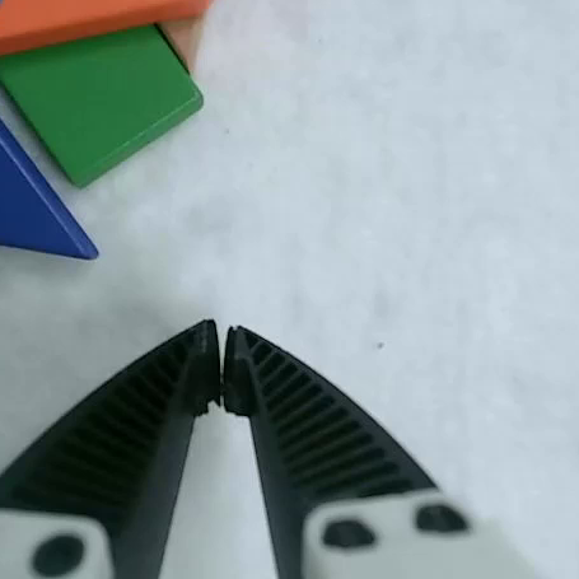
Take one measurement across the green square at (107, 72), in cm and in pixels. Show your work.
Physical size ≈ 4.0 cm
Endpoints: (31, 124), (162, 36)
Size in the image = √((162 - 31)² + (124 - 36)²) = 158 px
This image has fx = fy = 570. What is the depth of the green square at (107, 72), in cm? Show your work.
Depth = focal length · physical size / size in the image = 570 · 4.0 / 158 = 14.4 cm
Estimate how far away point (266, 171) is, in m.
0.16
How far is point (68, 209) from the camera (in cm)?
15.2
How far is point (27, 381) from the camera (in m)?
0.15
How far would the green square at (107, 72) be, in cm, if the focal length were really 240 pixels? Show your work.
Depth = focal length · physical size / size in the image = 240 · 4.0 / 158 = 6.1 cm
